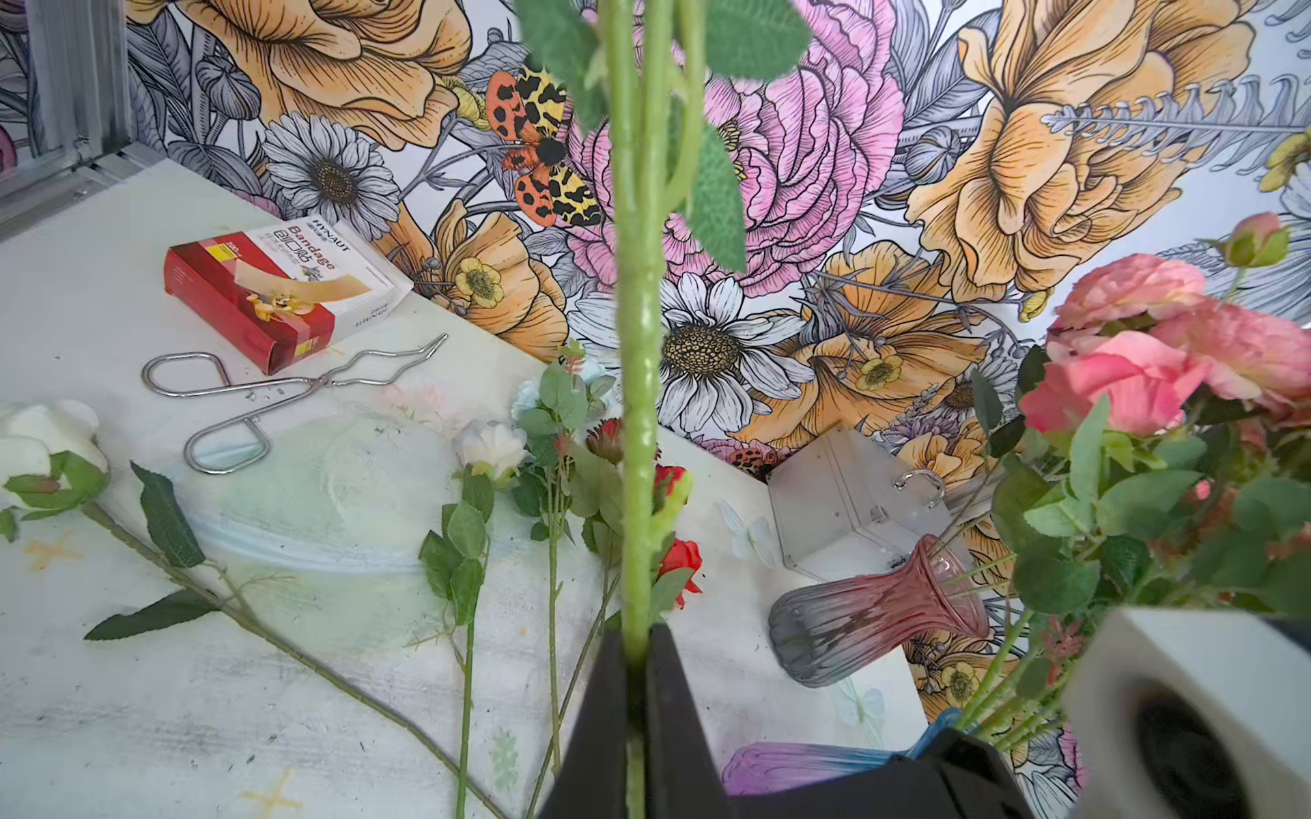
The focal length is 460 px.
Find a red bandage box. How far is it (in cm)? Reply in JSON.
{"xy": [289, 285], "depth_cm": 39.7}
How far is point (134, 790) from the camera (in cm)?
23.8
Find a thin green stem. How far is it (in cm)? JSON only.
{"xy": [111, 524], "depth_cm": 28.1}
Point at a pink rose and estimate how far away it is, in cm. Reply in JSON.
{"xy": [1131, 368], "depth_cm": 26.8}
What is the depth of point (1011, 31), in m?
0.386
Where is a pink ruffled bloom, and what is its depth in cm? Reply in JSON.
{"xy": [1135, 285], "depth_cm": 30.9}
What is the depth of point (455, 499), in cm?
43.0
